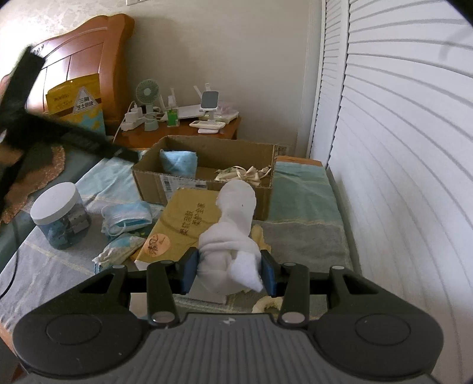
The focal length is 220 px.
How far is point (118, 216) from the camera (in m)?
0.29
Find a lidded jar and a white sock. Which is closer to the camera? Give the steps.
Lidded jar: pixel (61, 216), depth ≈ 26.1 cm
White sock: pixel (229, 236), depth ≈ 13.8 cm
Compare the depths: 13.8 < 26.1
Closer to the camera: white sock
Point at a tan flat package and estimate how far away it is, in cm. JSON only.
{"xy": [183, 224], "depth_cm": 24.4}
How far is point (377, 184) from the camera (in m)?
0.25
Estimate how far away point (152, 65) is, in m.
0.87
